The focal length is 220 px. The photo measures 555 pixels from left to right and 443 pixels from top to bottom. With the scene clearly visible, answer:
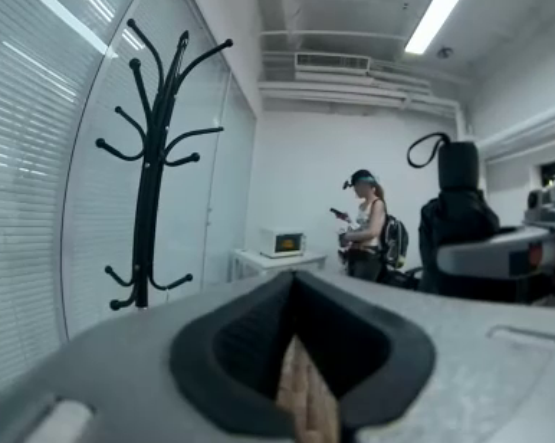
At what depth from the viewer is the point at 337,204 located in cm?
267.8

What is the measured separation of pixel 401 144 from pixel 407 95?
710mm

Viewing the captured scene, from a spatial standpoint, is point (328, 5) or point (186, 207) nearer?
point (186, 207)

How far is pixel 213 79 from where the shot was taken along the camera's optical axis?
1.319 meters

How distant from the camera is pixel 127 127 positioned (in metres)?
0.741

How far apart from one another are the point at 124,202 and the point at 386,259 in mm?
1945

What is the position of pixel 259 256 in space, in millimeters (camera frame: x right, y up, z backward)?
(-169, -337, -2102)

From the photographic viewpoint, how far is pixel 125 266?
0.886 m

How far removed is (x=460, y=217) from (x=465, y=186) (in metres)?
0.034

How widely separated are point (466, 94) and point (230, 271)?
13.300 feet

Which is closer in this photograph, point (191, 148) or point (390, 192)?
point (191, 148)

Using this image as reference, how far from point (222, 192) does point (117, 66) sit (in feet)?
4.234

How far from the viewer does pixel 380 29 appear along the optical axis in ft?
5.849

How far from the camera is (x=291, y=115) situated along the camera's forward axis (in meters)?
2.760

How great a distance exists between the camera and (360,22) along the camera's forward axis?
5.685 feet

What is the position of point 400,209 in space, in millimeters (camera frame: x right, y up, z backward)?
(1617, 105, -2654)

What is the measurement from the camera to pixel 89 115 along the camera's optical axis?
0.560 metres

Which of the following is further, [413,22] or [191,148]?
[413,22]

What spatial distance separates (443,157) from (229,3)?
2023 millimetres

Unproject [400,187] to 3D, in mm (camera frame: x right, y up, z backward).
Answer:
(1657, 396, -2665)

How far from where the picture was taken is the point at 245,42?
5.510 ft

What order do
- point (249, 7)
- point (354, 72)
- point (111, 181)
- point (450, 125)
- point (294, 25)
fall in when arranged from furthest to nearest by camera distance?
point (450, 125), point (354, 72), point (294, 25), point (249, 7), point (111, 181)

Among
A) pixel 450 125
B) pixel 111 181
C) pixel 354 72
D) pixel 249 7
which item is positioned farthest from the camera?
pixel 450 125
